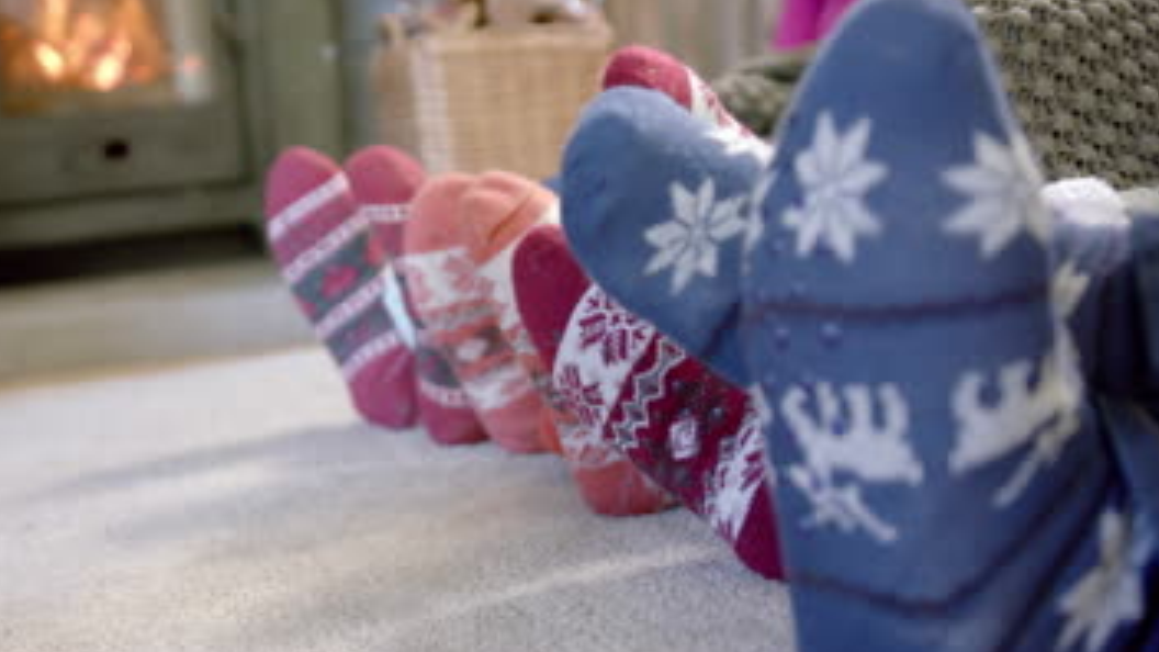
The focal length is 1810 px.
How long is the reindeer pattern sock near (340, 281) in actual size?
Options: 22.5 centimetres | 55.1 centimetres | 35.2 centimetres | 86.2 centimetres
22.5 centimetres
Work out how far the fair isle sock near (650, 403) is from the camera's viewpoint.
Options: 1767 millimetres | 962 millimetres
962 millimetres
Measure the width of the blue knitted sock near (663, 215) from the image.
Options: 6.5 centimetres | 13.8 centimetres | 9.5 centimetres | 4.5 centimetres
9.5 centimetres
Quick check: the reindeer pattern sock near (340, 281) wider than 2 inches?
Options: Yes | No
Yes
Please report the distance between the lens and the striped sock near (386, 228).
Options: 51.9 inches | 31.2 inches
51.9 inches
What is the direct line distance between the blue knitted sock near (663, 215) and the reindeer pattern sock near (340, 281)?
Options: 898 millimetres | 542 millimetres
542 millimetres
